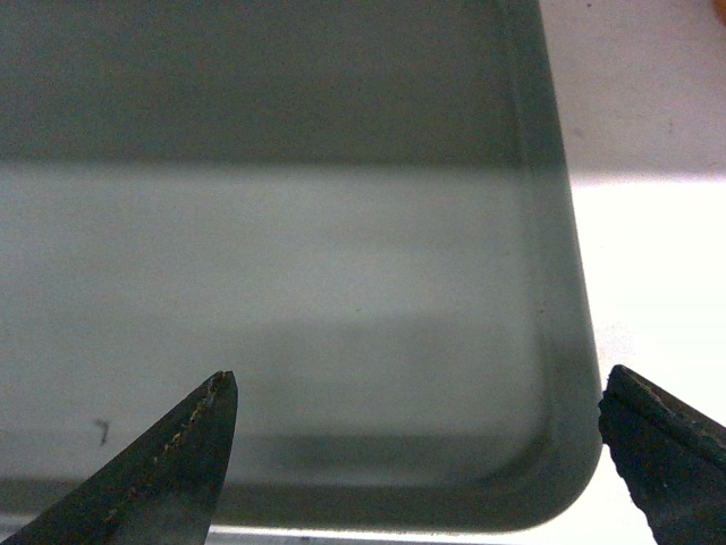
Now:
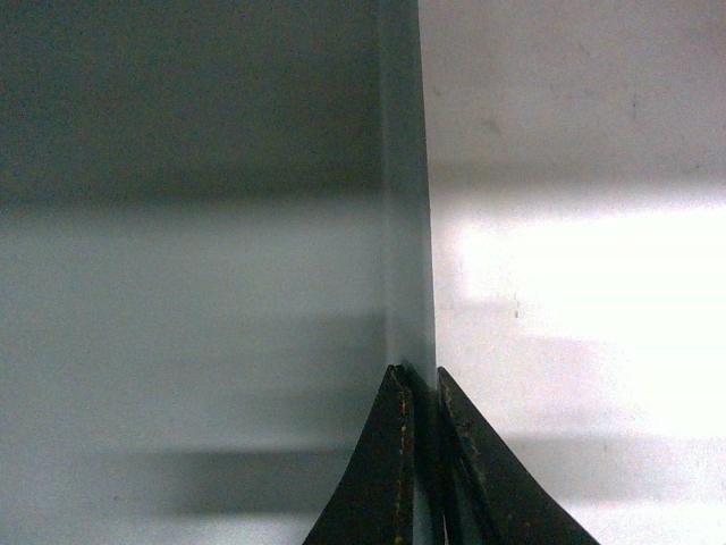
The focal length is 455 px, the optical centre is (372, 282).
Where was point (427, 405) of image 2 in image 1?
on the gripper
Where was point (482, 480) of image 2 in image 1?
on the gripper
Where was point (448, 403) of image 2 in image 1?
on the gripper
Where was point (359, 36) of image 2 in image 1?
[473, 111]
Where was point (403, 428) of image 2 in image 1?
on the gripper
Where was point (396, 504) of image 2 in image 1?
on the gripper
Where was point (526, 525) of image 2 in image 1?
on the gripper
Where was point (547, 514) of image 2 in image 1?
on the gripper
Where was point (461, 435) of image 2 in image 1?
on the gripper
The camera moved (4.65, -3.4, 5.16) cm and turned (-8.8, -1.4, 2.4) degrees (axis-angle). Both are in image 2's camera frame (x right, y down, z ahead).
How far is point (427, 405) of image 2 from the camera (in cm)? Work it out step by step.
Same point in image 1: it moves with the camera, so can't triangulate
Depth by eye ≈ 9.1 cm
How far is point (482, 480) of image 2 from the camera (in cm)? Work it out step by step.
Same point in image 1: it moves with the camera, so can't triangulate
Depth by eye ≈ 6.8 cm
